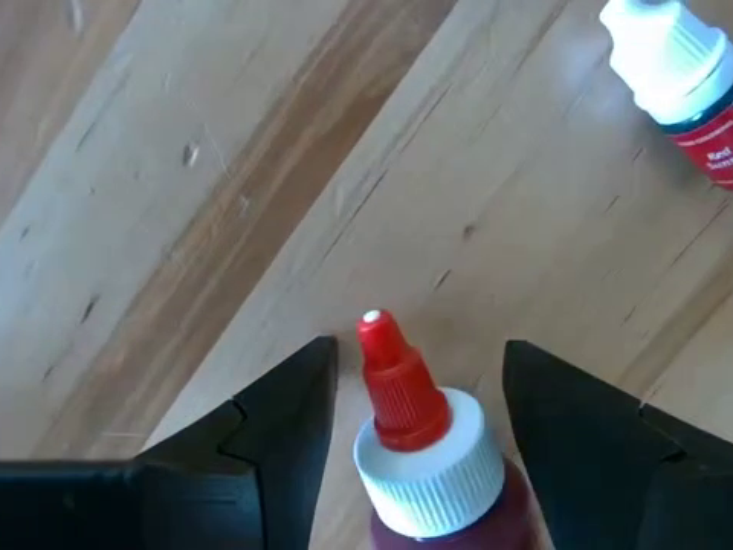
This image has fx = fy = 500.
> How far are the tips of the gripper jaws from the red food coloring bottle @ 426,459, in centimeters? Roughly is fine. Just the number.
2
